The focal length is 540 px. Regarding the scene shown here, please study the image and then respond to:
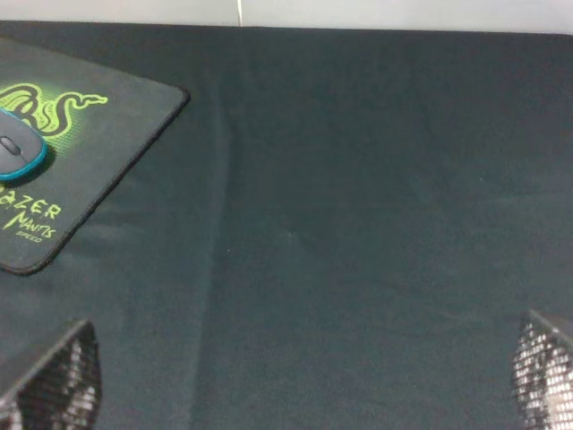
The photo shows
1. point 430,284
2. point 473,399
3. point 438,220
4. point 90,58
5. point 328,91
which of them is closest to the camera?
point 473,399

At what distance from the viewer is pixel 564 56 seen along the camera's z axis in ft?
1.930

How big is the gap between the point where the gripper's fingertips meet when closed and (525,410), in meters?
0.051

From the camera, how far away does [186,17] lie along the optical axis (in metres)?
0.643

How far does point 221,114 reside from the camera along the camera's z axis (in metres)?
0.540

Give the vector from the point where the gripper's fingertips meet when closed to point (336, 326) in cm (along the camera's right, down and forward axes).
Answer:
(3.2, 4.7, 26.9)

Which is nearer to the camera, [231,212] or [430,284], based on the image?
[430,284]

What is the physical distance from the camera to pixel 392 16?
62.4 cm

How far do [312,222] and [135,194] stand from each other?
0.158 meters

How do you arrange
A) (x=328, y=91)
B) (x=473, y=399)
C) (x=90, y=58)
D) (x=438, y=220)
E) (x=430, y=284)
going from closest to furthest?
1. (x=473, y=399)
2. (x=430, y=284)
3. (x=438, y=220)
4. (x=328, y=91)
5. (x=90, y=58)

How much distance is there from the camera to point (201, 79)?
57.7 cm

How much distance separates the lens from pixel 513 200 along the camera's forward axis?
0.460 m

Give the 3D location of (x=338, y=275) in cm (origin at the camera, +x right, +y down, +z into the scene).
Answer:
(4.2, 4.4, 41.6)

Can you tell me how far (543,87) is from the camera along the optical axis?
0.555 m

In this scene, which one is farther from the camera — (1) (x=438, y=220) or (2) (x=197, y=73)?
(2) (x=197, y=73)

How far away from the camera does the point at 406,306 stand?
39.8 cm

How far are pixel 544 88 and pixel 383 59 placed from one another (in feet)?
0.546

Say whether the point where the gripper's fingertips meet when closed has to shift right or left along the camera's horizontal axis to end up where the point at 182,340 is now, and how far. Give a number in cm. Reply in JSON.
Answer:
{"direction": "left", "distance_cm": 7.7}

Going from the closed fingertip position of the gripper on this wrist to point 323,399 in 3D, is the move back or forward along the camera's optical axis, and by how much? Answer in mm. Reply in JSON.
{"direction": "forward", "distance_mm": 236}

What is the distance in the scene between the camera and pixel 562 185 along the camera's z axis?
0.469 metres

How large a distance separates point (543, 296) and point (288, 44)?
0.382 m

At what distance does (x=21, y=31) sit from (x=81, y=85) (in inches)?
5.82

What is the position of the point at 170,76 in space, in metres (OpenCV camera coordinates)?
(-0.122, -0.152, 0.582)

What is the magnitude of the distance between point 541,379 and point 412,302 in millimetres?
292

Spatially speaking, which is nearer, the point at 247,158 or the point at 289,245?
the point at 289,245

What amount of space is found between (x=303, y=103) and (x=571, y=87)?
274 mm

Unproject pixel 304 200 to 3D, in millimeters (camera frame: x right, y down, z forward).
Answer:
(17, -15, 465)
